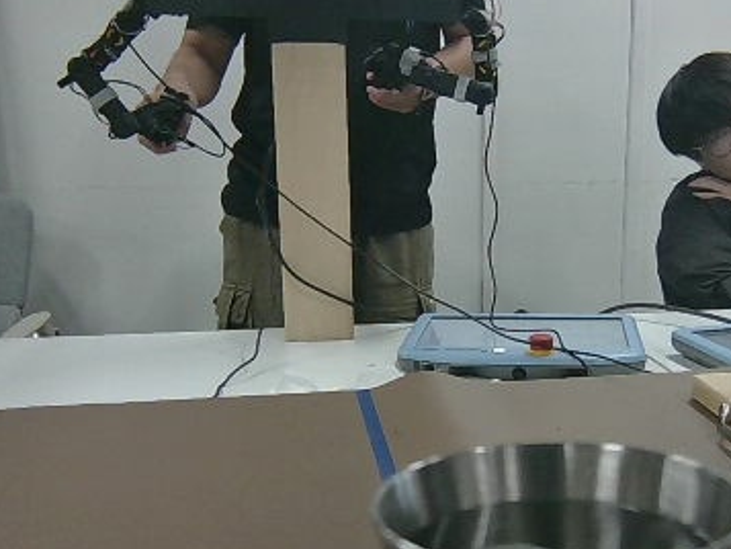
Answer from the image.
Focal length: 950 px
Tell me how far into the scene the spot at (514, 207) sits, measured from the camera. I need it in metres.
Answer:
2.684
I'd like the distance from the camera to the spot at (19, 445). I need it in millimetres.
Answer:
628
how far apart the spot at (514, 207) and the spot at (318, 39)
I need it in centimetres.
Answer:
149.7
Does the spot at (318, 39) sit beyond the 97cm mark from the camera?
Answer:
Yes.
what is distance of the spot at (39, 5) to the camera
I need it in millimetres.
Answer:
2510
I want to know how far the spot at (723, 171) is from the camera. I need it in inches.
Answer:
66.4
